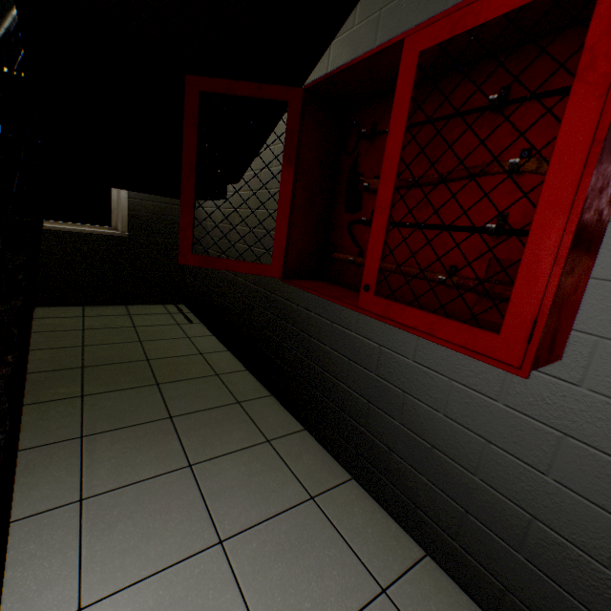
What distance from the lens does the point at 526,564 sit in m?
1.09

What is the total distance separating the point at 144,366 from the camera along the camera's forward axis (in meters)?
2.79

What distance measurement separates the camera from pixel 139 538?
1.31m

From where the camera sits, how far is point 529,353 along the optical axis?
0.81 meters

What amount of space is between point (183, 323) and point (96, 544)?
2.98 meters

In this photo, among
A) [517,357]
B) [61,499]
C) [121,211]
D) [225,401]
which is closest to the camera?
[517,357]

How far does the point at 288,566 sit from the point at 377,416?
30.1 inches

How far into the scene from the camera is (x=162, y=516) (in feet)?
4.66

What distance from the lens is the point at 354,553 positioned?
1.38 m

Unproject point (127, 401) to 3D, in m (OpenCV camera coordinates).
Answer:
(-1.30, 0.70, 2.24)

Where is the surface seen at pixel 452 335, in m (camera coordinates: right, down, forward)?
(0.47, 0.10, 0.98)

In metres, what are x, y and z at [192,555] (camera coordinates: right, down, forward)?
(-0.47, 1.04, 1.28)

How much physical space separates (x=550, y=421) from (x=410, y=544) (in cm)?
92

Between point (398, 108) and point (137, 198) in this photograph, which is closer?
point (398, 108)

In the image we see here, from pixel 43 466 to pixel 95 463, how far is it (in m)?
0.24

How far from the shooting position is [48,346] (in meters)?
2.91

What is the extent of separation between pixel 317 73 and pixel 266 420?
7.87 feet

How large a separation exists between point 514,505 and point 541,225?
101 centimetres

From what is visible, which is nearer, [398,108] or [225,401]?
[398,108]

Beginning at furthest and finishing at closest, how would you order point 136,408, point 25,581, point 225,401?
point 225,401 → point 136,408 → point 25,581

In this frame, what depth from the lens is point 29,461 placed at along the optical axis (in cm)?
162

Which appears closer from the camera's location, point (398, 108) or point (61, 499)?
point (398, 108)

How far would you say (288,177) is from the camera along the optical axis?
1.68m
